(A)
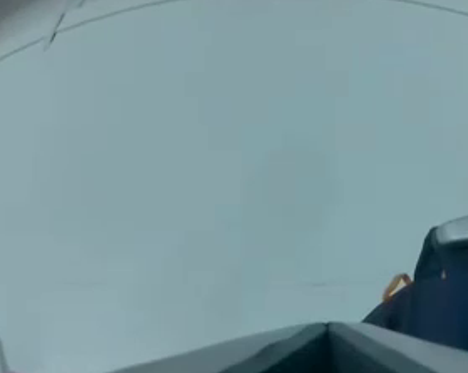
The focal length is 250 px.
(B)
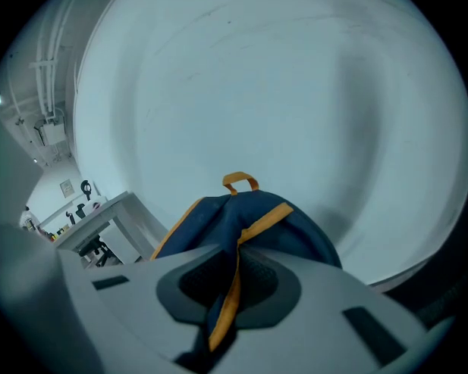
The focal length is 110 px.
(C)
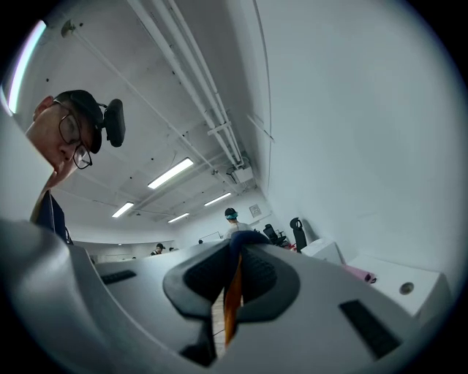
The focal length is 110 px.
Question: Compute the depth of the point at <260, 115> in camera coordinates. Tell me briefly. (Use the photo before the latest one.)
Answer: Depth: 16.5 centimetres.

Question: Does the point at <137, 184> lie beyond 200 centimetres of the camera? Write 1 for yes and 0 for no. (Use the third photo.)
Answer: 1

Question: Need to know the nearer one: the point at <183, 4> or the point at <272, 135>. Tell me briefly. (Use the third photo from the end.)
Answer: Looks like the point at <272, 135>.

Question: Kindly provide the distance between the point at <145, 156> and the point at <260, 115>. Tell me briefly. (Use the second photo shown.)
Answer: Looks like 34.0 centimetres.

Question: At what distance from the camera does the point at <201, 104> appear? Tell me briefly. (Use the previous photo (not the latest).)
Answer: Estimated at 18.2 centimetres.

